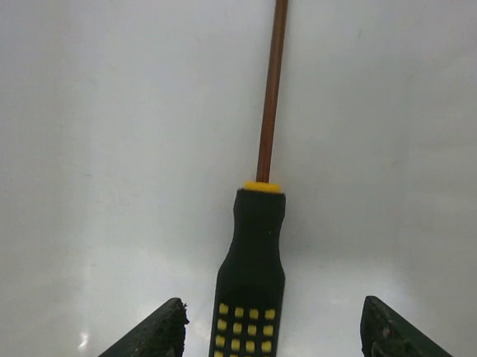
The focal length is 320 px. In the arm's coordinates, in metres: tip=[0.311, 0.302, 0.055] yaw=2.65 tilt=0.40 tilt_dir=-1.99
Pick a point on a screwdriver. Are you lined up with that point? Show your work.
Screwdriver: at (250, 271)
Where the gripper would land: (274, 296)
Error right in the image ≈ -0.008 m
Error up in the image ≈ 0.009 m
Image right, in the arm's axes = (cos(yaw), sin(yaw)) = (cos(2.65), sin(2.65)) = (-0.882, 0.472)
Image up, in the arm's axes = (-sin(yaw), cos(yaw)) = (-0.472, -0.882)
Move = error right × image right + error up × image up = -0.008 × (-0.882, 0.472) + 0.009 × (-0.472, -0.882) = (0.003, -0.012) m
Target = tip + move = (0.311, 0.302) + (0.003, -0.012) = (0.314, 0.290) m
Distance to move = √(0.003² + (-0.012)²) = 0.012 m
Lined up (within 0.02 m)? 0.012 < 0.02, so yes
